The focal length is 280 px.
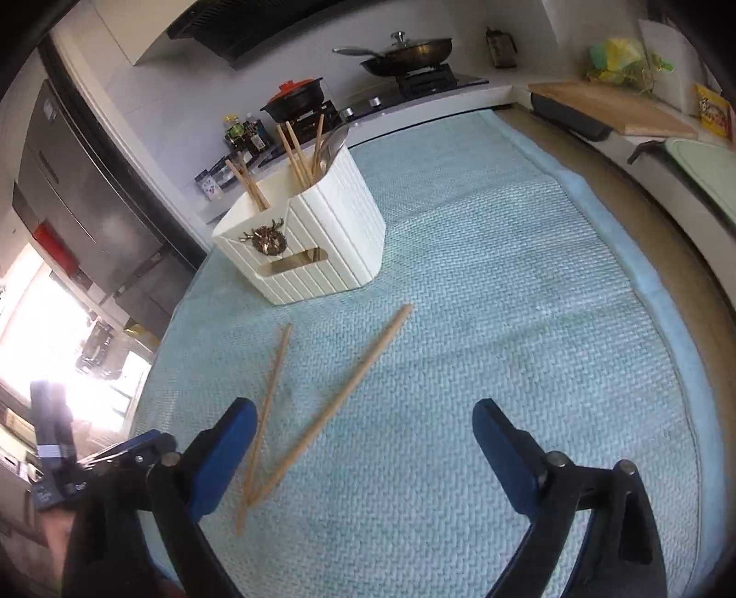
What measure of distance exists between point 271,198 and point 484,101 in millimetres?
577

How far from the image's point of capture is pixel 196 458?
0.069 meters

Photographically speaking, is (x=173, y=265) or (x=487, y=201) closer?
(x=487, y=201)

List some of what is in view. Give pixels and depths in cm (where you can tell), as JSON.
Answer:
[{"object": "fridge", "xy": [69, 184]}, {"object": "lidded pan", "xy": [405, 50]}, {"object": "black pot", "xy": [299, 96], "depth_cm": 71.3}, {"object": "wooden cutting board", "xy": [607, 106]}, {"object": "cream ribbed utensil holder", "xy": [317, 248], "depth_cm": 26.4}]

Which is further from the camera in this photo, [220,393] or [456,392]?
[220,393]

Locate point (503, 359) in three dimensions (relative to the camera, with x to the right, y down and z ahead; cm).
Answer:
(10.4, 3.1, 19.1)

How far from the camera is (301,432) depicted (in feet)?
0.737

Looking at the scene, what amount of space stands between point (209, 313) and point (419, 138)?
55.5cm

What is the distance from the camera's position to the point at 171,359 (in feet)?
1.371

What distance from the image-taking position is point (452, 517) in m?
0.140

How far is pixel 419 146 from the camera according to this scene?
1.614 feet

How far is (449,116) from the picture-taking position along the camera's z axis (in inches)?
21.40

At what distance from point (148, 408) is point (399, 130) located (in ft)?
2.667

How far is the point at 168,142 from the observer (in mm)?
684

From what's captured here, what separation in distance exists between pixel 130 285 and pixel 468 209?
153.7 cm

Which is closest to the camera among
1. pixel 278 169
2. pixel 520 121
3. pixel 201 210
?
pixel 278 169

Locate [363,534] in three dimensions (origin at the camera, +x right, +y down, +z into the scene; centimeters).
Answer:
(0.0, 14.9, 15.3)

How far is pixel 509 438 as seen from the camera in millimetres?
74
